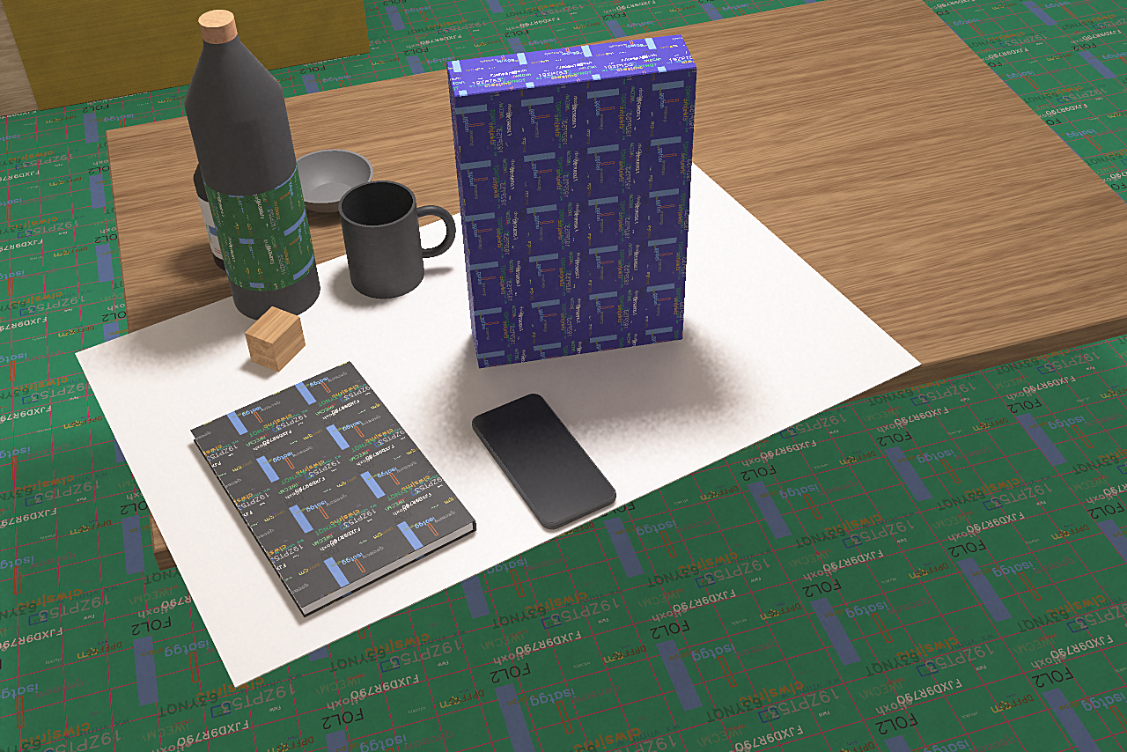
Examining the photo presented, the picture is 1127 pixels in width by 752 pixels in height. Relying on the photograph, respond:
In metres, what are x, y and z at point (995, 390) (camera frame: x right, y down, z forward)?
(0.711, 0.024, 2.242)

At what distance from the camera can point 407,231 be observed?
1.335 m

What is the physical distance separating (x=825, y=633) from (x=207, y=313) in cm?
99.8

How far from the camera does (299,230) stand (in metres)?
1.309

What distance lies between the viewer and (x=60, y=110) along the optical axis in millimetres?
2903

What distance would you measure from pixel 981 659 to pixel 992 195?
713 millimetres

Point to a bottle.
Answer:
(250, 174)

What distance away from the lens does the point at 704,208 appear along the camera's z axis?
1.473 metres

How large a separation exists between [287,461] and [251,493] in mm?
45

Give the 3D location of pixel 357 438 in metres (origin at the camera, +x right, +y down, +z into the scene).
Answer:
(-0.184, 0.056, 1.220)

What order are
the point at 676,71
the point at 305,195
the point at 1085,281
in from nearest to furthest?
the point at 676,71
the point at 1085,281
the point at 305,195

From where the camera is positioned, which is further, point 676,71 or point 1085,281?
point 1085,281

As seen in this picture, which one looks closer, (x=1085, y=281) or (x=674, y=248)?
(x=674, y=248)

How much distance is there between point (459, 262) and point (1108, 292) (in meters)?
0.658

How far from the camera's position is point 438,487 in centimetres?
117.6

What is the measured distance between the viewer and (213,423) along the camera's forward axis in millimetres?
1238

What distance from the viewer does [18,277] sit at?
8.221 ft

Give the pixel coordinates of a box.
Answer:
[574,195]

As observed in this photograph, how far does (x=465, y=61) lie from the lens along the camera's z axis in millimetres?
1126
